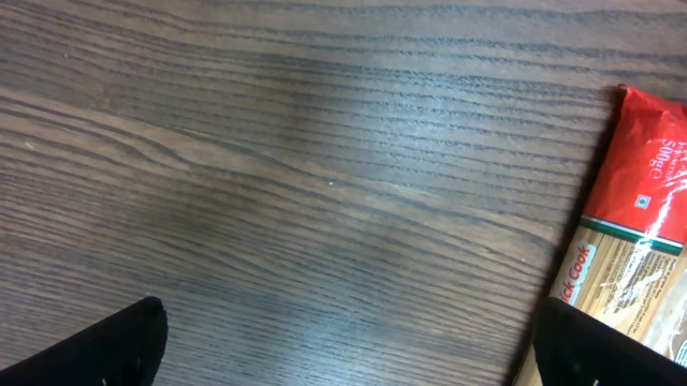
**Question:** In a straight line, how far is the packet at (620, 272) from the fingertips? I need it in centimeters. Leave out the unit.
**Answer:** 15.1

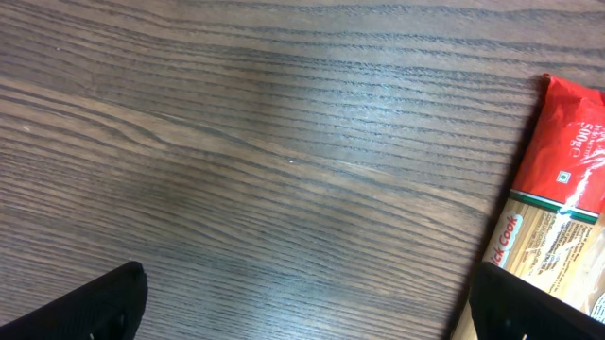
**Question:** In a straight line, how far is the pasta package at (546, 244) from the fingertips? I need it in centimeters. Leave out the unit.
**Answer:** 15.2

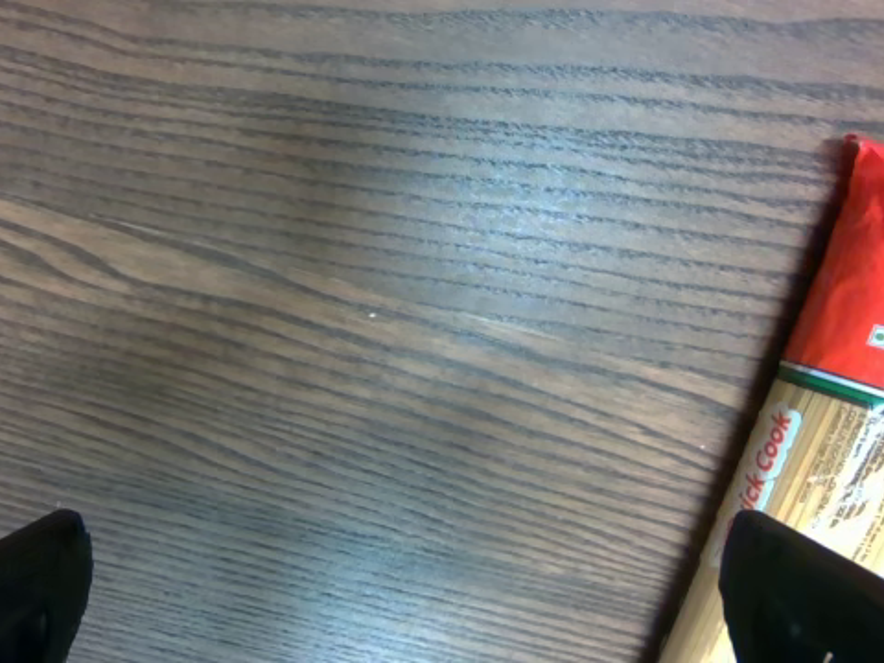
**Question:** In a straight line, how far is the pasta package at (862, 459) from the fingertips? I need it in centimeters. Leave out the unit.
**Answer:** 14.9

